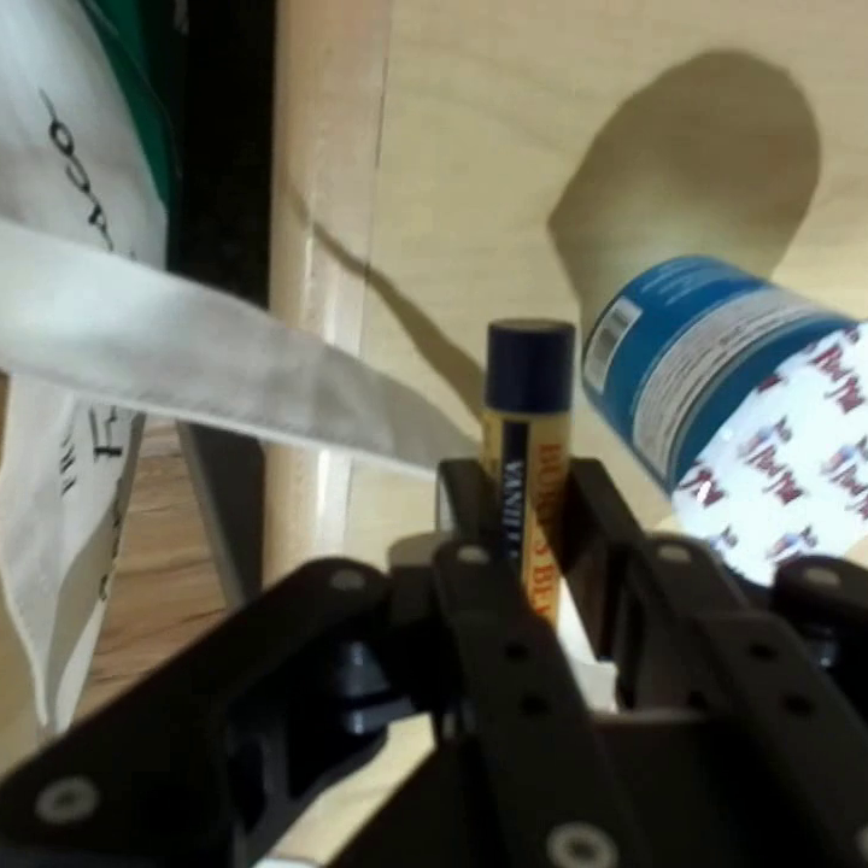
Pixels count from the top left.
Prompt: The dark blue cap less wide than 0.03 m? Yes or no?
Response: yes

